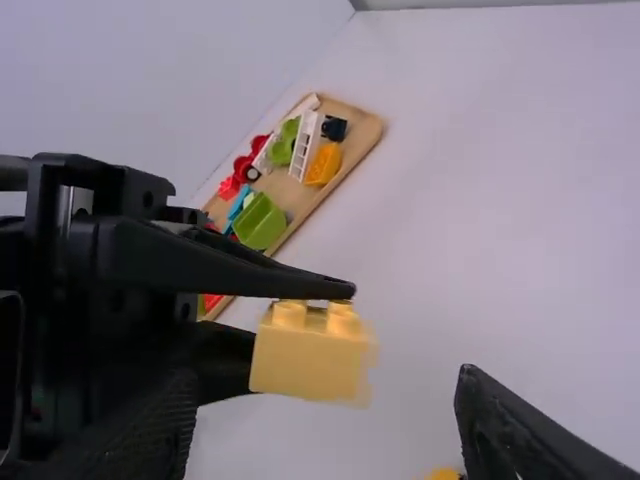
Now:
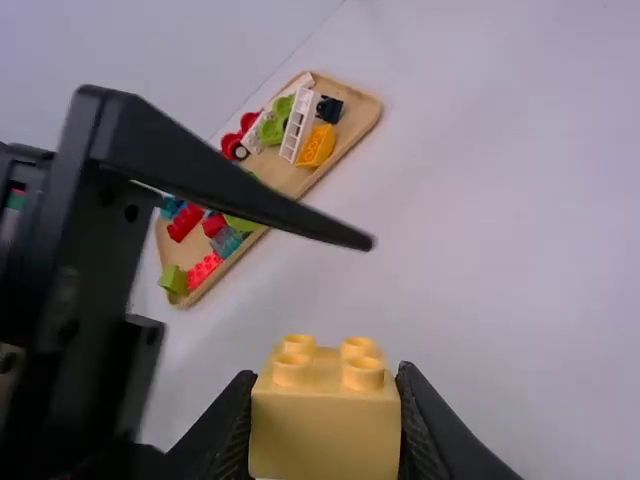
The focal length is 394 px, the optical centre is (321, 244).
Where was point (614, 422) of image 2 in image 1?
[614, 418]
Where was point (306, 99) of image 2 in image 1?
[311, 120]
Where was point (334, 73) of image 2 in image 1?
[338, 93]
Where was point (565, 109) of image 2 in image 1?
[558, 117]
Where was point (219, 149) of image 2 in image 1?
[232, 171]
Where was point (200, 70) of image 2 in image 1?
[211, 98]
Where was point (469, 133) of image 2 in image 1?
[467, 144]
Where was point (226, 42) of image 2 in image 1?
[235, 70]
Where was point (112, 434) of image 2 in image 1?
moved
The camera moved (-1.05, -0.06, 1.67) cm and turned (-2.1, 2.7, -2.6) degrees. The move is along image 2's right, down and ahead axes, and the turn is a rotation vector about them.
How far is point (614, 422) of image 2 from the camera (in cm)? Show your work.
In image 1: (614, 418)
Lens distortion: small
With the camera's turn undone = (614, 418) rotated by (2.1, -2.7, 2.6) degrees = (575, 408)
Disparity in x = 575 - 614 = -39 px
Pixels from centre = 575 - 321 = 254 px
Depth = (focal length * move right - pixels from centre * move ahead) / disparity = (394 * (-1.05) - 254 * 1.67) / (-39) = (-413.7 - 424.18) / (-39) = -837.88 / (-39) = 21.5 cm
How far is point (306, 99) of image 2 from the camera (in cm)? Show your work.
In image 1: (311, 120)
Lens distortion: small
With the camera's turn undone = (311, 120) rotated by (2.1, -2.7, 2.6) degrees = (298, 103)
Disparity in x = 298 - 306 = -8 px, too small to triangulate
Depth ≈ 51.9 cm
